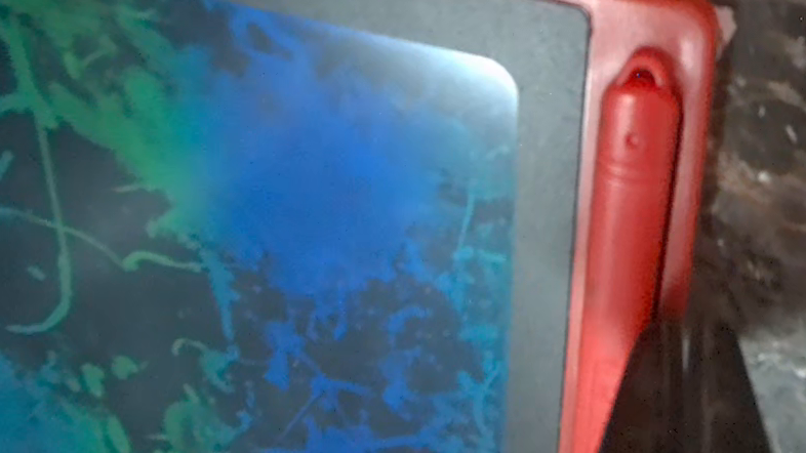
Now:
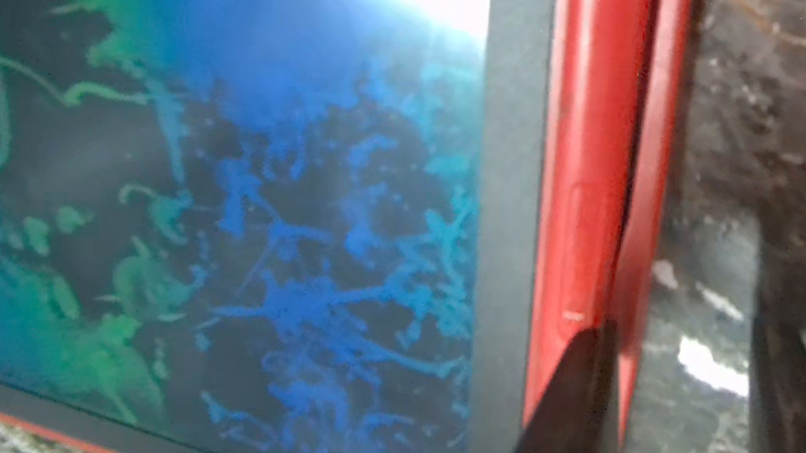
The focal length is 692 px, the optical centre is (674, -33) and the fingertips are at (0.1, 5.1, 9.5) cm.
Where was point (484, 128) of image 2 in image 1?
[512, 303]
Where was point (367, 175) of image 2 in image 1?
[404, 339]
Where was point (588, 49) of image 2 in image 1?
[610, 249]
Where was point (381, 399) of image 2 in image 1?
out of view
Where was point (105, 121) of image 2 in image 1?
[160, 284]
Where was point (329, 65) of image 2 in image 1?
[370, 244]
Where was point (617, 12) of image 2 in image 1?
[636, 219]
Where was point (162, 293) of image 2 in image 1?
[209, 434]
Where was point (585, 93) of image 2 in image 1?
[607, 286]
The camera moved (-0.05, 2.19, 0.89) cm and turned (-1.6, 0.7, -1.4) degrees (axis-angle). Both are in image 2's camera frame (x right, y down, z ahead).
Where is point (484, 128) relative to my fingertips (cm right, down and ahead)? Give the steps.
In image 1: (512, 303)
Lens distortion: small
With the camera's turn undone = (512, 303) rotated by (1.6, -0.7, 1.4) degrees = (497, 276)
Parallax in y = 276 − 128 = 148 px
Pixels from centre = 276 − (-33) = 309 px
Depth = (focal length × move down − pixels from centre × move ahead) / parallax = (692 × 2.19 − 309 × 0.89) / 148 = (1515.48 − 275.01) / 148 = 1240.47 / 148 = 8.4 cm
Right of the camera ≈ -2.3 cm
Down from the camera ≈ 1.8 cm
From the fingertips = (right, down, depth) − fingertips = (-2.3, 1.8, 8.4) − (0.1, 5.1, 9.5) = (-2.4, -3.3, -1.1) cm
Between the fingers? no
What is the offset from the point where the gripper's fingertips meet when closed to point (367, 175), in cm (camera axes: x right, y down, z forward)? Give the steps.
In image 1: (404, 339)
Lens distortion: small, but non-square pixels can throw off triangulation
Depth by eye ≈ 10.0 cm
Right of the camera ≈ -4.4 cm
Down from the camera ≈ 2.8 cm
From the fingertips = (right, down, depth) − fingertips = (-4.4, 2.8, 10.0) − (0.1, 5.1, 9.5) = (-4.5, -2.3, 0.5) cm
Between the fingers? maybe
